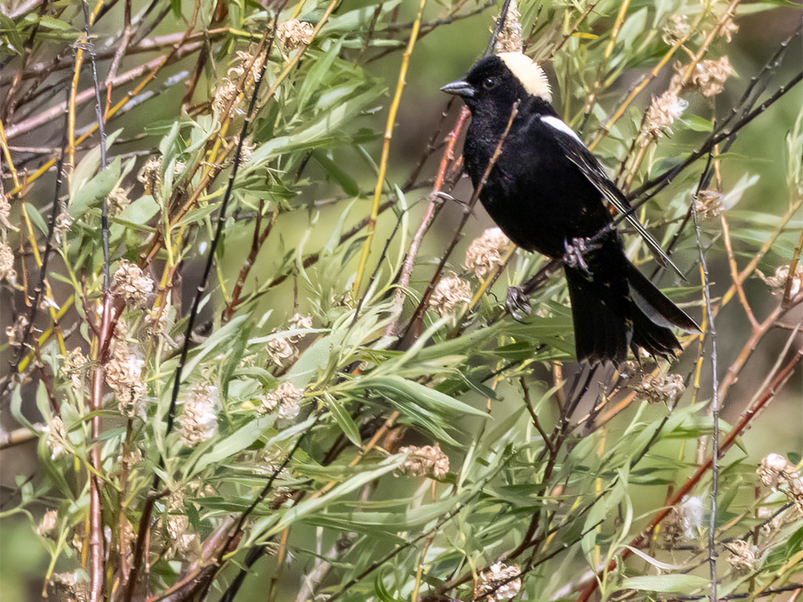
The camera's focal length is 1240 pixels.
Side to side, the width of the black bird is about 57 millimeters.
Judging by eye, the black bird is 622 millimeters from the camera.
